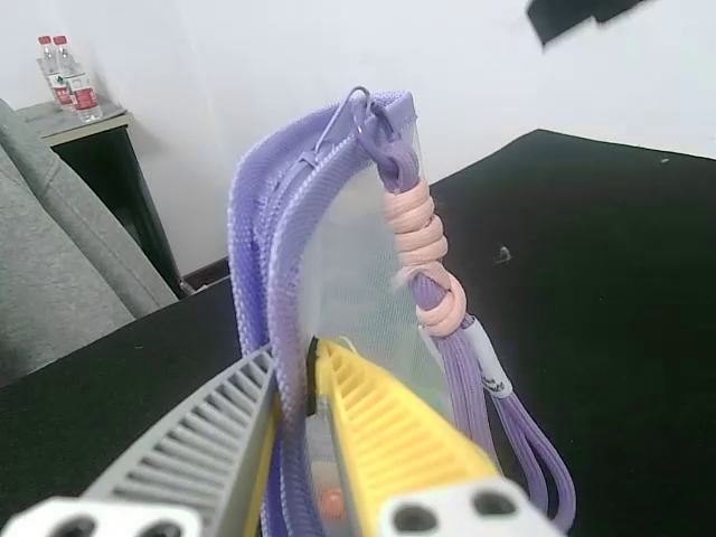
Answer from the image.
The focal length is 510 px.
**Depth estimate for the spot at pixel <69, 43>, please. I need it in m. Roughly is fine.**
1.56 m

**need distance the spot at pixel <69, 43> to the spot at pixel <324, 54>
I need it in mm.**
986 mm

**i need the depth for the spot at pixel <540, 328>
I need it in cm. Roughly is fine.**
33 cm

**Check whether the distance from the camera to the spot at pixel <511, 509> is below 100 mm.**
yep

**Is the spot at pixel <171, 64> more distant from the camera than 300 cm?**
nope

